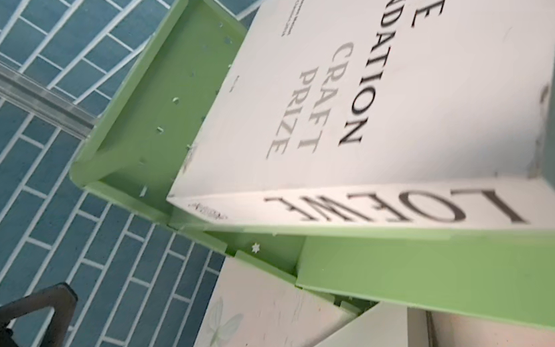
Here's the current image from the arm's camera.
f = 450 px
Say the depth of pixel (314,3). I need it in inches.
11.8
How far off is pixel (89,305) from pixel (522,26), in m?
0.843
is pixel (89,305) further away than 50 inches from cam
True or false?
false
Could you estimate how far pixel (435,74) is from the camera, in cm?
17.4
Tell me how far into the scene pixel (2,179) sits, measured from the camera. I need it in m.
0.823
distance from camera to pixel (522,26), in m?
0.145
